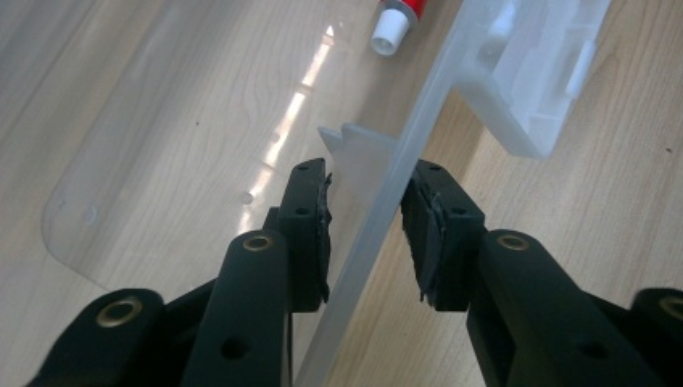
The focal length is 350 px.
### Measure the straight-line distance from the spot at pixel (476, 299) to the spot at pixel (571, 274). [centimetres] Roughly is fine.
Just about 10 cm.

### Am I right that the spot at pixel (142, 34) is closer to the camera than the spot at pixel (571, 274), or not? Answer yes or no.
no

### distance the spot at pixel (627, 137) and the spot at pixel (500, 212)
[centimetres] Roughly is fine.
About 7 cm apart.

